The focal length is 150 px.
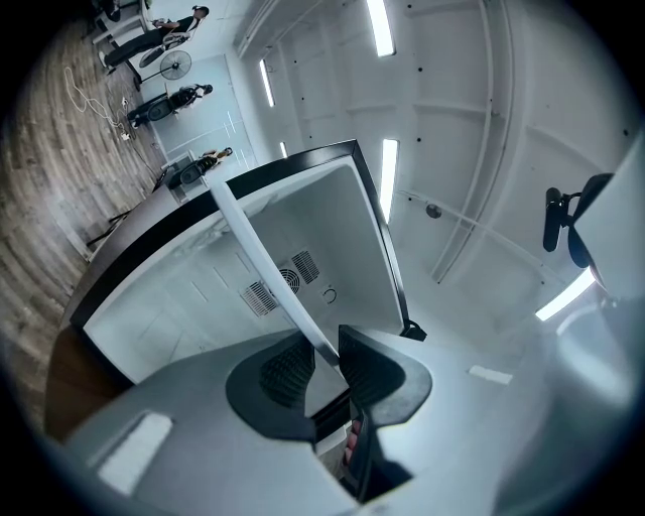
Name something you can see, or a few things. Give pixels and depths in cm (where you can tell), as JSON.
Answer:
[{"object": "shelf", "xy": [256, 256]}, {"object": "fridge", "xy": [332, 233], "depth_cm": 31.5}]

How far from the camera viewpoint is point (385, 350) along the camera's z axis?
6.2 cm

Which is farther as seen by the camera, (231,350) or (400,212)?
(400,212)

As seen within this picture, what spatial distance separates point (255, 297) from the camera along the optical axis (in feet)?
1.138

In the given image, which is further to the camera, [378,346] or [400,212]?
[400,212]

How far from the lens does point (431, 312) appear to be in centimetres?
221.3

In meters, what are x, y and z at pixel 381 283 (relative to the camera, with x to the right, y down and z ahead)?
(0.112, 0.058, 0.285)

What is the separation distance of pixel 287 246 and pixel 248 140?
13.101ft

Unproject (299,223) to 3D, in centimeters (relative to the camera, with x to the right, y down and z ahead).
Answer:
(-6.1, -7.7, 37.0)

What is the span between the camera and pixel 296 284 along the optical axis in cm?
38.9

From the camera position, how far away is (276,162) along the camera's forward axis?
0.452ft

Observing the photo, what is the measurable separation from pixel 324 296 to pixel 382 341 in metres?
0.380

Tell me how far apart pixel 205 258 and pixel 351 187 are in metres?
0.319

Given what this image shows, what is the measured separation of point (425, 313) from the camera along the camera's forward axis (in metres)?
2.239

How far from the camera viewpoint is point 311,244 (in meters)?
0.396

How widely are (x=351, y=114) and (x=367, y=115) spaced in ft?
1.191

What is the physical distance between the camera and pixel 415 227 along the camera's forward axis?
2492 mm

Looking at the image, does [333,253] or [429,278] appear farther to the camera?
[429,278]
